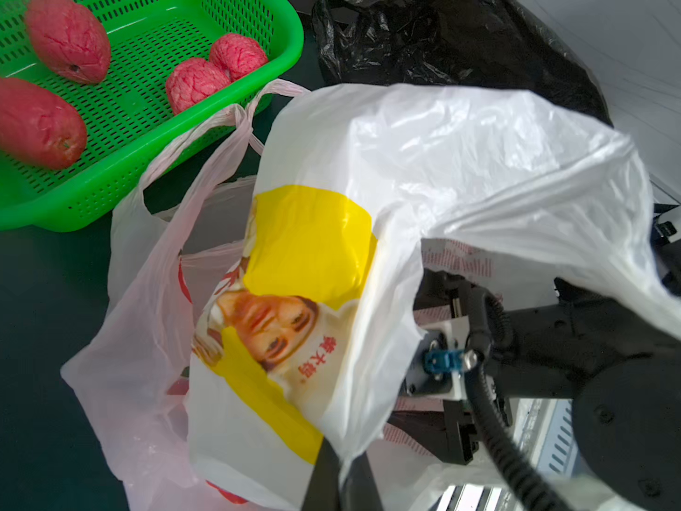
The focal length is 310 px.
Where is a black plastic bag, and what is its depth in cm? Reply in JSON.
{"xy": [366, 55], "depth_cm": 41.0}
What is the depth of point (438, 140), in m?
0.108
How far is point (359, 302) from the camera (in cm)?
9.2
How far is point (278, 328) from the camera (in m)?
0.099
